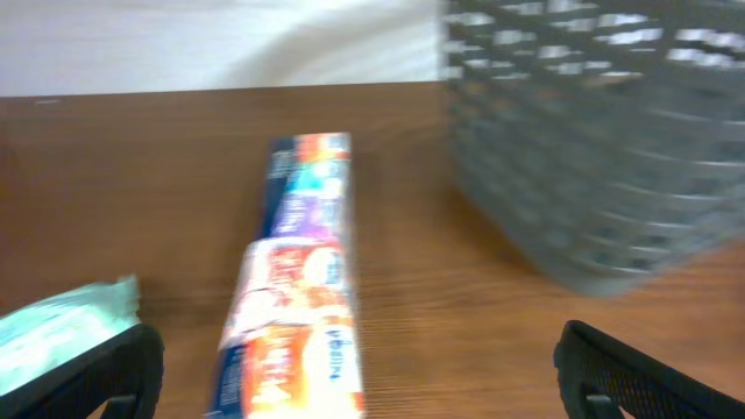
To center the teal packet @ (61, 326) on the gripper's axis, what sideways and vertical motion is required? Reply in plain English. Aligning the claw with the teal packet @ (61, 326) in gripper coordinates takes 18.9 centimetres to the left and 9.1 centimetres down.
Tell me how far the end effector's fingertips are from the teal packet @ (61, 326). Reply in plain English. Around 23.3 centimetres to the teal packet @ (61, 326).
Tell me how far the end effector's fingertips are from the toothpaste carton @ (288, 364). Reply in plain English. Around 11.3 centimetres to the toothpaste carton @ (288, 364).
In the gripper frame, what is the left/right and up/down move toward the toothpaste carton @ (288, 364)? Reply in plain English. You'd move 4.2 centimetres to the left and 8.2 centimetres down.
